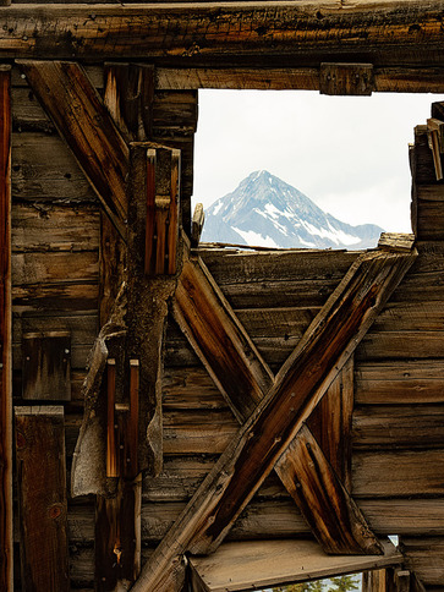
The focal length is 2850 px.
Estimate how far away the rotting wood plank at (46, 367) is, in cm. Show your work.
Endpoints: (47, 332), (47, 402)
Physical size ≈ 20.9 cm
Apparent size = 402 - 332 = 70 px
Depth = focal length × physical size / apparent size = 2850 × 20.9 / 70 = 850.9 cm
